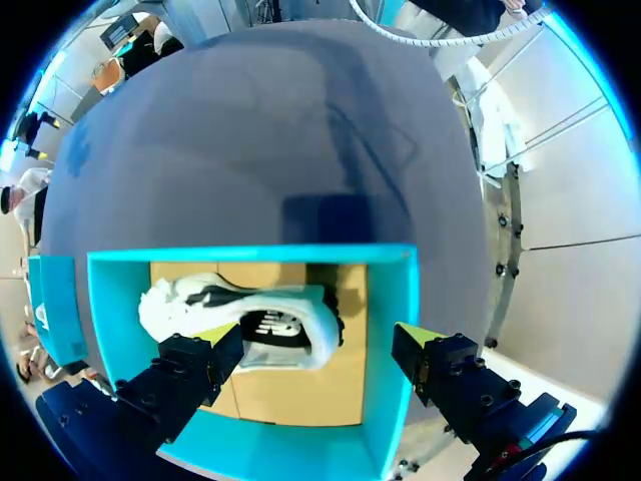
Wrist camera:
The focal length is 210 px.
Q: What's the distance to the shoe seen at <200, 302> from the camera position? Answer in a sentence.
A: Its depth is about 0.208 m.
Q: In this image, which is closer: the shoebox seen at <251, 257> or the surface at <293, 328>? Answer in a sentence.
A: The shoebox seen at <251, 257> sits closer.
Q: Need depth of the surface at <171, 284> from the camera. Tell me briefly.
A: Approximately 0.229 m.
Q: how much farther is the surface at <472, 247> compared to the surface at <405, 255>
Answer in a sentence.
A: It's 0.144 m deeper.
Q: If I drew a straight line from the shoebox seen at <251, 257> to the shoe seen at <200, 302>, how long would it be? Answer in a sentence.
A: My estimate is 0.117 m.
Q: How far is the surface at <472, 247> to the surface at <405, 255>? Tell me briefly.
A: Somewhere around 0.244 m.
